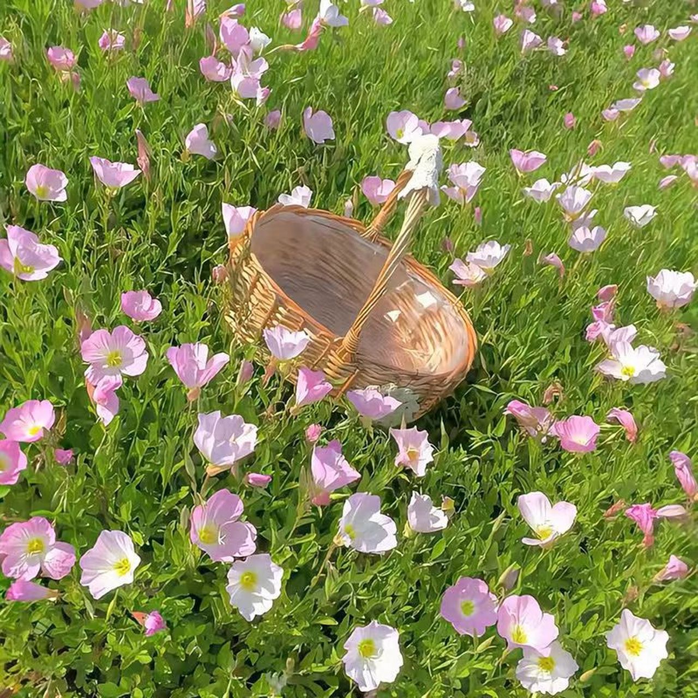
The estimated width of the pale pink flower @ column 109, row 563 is 4.9 cm.
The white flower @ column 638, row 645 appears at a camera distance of 91.2 cm.
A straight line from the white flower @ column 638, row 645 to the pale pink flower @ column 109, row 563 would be 41.6 cm long.
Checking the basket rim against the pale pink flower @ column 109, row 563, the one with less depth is the pale pink flower.
